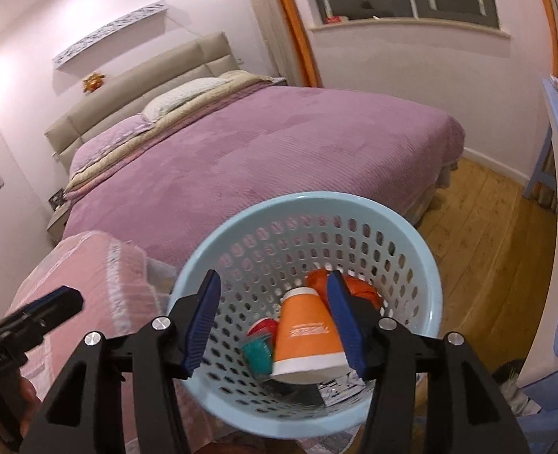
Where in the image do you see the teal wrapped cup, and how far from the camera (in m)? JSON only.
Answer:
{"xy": [259, 353], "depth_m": 0.284}

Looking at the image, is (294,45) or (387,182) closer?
(387,182)

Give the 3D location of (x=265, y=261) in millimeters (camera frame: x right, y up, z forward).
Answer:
(-20, -50, 345)

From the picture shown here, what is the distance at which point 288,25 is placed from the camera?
1654mm

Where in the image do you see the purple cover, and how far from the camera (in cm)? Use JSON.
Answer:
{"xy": [277, 151], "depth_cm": 79.0}

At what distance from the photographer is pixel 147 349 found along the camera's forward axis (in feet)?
0.21

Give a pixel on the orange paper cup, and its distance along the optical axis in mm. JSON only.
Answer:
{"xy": [308, 333], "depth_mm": 237}

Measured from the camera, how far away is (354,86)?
1.73 m

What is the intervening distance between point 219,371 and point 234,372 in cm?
3.7

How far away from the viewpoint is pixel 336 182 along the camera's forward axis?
1.951 ft

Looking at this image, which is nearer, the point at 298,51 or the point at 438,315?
the point at 438,315

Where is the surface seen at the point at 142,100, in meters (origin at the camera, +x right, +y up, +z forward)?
(-1.166, 1.067, 1.647)

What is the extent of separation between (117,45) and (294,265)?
2490 mm

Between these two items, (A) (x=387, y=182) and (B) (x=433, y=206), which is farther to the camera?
(B) (x=433, y=206)

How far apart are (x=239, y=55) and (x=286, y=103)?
152.5 cm

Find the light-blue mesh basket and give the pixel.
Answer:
[316, 198]

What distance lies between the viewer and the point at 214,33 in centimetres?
174.8

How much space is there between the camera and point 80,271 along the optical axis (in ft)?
0.98

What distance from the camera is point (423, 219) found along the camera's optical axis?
1026 millimetres

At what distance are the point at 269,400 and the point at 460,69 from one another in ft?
5.64

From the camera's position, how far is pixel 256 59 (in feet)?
7.16
